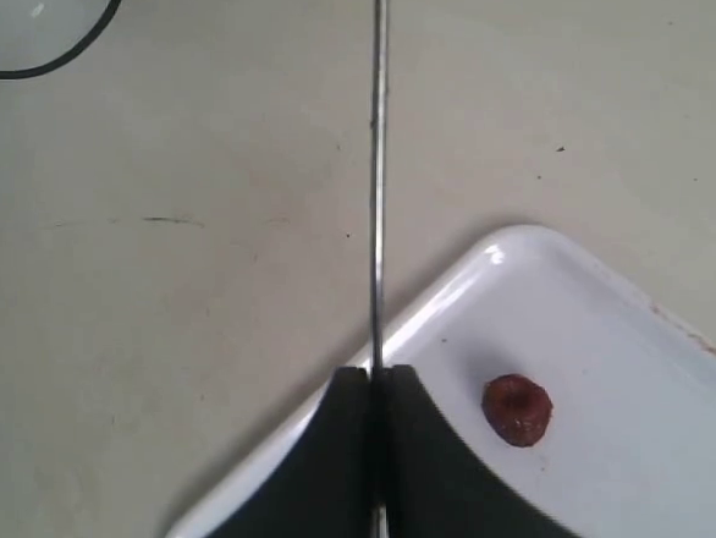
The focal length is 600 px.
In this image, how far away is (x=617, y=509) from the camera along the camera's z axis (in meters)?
0.233

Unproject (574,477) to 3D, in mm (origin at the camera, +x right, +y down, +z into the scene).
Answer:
(86, 83, 245)

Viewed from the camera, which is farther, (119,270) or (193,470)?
(119,270)

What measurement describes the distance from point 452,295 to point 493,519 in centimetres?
23.9

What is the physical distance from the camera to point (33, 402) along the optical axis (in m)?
0.415

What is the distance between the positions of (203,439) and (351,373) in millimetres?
251

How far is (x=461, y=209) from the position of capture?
336 millimetres

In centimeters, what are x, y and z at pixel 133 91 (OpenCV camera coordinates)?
(-21.2, -16.8, 56.9)

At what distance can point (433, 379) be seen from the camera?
0.292m

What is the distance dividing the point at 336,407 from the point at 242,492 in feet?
0.744

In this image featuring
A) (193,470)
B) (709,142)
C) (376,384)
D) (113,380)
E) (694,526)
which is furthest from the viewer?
(113,380)

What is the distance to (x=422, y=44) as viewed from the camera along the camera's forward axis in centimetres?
42.5

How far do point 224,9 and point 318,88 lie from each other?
0.634 ft

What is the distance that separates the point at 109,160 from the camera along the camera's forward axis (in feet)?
1.727

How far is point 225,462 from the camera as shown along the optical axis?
0.325 meters

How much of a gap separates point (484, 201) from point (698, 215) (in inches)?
4.07

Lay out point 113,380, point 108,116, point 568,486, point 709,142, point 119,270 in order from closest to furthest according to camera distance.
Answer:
point 568,486 → point 709,142 → point 113,380 → point 119,270 → point 108,116

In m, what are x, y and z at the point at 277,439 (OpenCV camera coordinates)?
(-0.039, 0.084, 0.302)

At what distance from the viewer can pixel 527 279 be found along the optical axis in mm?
295

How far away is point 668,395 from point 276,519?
0.220 m

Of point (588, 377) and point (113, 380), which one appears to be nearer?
point (588, 377)

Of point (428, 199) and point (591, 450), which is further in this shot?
point (428, 199)

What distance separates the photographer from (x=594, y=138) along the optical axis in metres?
0.321
